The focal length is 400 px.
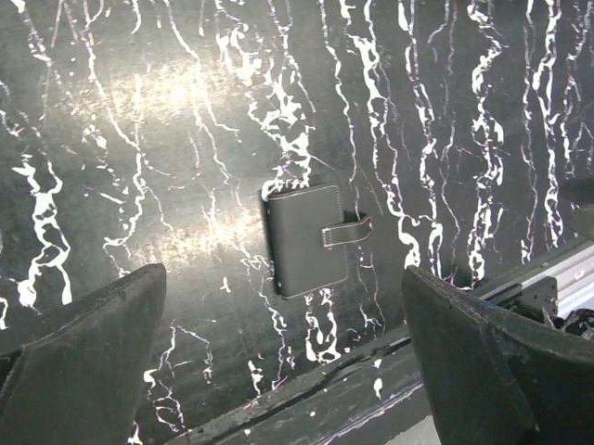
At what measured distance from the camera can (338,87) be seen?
395 mm

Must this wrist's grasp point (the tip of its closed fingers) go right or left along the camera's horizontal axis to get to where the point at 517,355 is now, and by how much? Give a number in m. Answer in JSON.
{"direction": "right", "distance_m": 0.048}

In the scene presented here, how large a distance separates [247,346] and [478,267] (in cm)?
32.4

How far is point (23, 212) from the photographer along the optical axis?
0.966 ft

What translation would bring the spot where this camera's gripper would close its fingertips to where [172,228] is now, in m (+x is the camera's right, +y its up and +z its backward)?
(-0.103, 0.014, -0.197)

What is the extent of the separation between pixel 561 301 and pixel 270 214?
1.719 ft

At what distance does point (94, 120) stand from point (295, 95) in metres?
0.176

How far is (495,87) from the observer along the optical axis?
0.490 meters

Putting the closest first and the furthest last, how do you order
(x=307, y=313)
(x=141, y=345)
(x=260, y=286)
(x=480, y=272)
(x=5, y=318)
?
(x=141, y=345)
(x=5, y=318)
(x=260, y=286)
(x=307, y=313)
(x=480, y=272)

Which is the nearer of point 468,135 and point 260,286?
point 260,286

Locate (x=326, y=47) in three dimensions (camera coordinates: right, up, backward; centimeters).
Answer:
(2.8, 16.6, -38.2)

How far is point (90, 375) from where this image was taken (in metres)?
0.094

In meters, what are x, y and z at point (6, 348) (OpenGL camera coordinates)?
(-0.054, -0.023, -0.072)

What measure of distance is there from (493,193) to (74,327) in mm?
530

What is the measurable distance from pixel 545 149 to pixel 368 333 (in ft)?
1.157

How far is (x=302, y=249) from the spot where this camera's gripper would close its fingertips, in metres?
0.240

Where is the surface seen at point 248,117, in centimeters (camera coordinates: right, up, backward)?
(-4.4, 9.4, -36.0)

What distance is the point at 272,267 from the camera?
1.297 feet

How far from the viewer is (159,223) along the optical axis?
34.1 cm

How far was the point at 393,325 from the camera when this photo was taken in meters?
0.481

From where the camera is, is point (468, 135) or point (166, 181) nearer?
point (166, 181)

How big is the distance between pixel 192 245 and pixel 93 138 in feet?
0.388

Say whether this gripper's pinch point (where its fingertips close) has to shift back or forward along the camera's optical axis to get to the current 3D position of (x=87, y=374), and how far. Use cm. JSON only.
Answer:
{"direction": "back", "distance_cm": 5.7}

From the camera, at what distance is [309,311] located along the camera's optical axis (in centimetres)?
42.4

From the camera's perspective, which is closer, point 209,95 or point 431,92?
point 209,95

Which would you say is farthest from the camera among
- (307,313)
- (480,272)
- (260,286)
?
(480,272)

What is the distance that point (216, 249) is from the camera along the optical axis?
367 millimetres
